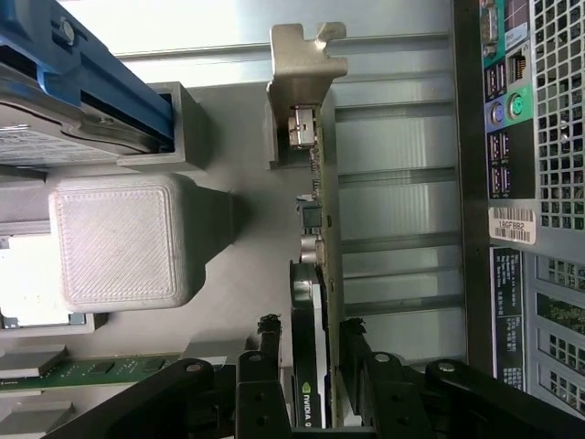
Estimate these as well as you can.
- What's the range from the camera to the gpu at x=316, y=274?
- 147 millimeters
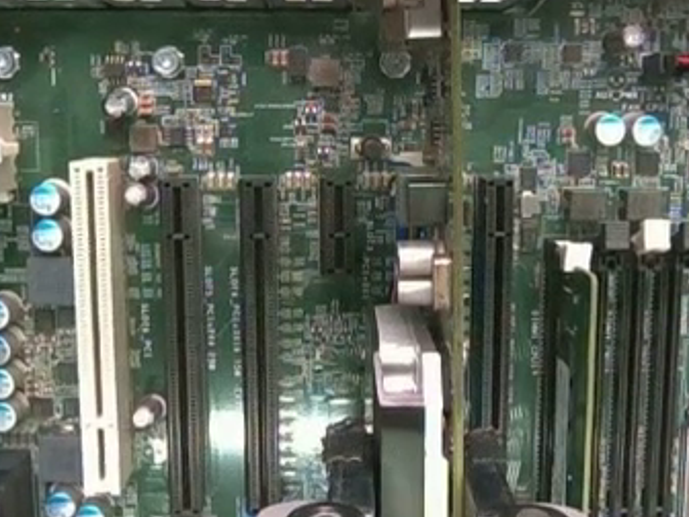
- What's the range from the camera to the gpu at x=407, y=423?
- 137 millimeters
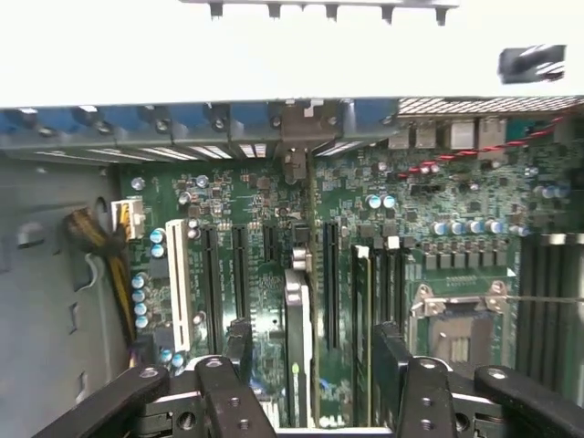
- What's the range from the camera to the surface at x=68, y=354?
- 178 millimeters
